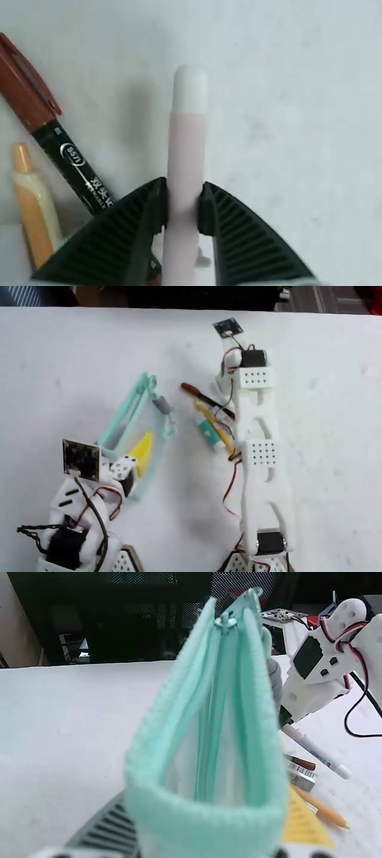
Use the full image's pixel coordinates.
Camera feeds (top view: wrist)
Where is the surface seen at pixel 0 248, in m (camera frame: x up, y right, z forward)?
(-0.041, -0.075, 0.139)

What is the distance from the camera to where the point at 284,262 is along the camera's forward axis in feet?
0.289

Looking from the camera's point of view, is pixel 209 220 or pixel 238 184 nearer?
pixel 209 220

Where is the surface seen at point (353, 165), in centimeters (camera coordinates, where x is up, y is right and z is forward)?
(-1.0, 7.1, 15.2)

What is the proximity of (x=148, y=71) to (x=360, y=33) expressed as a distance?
0.291 ft

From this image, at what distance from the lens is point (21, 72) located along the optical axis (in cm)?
13.3

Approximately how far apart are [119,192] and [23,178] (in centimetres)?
3.8

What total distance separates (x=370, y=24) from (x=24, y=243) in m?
0.167

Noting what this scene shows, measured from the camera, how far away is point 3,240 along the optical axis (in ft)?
0.457

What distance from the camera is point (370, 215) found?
0.514 feet

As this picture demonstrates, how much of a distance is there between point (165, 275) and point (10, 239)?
6.4cm

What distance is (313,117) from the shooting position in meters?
0.147

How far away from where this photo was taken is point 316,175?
15.2 cm

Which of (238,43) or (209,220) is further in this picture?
(238,43)

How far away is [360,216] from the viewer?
0.514 feet

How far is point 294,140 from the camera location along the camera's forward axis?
149mm
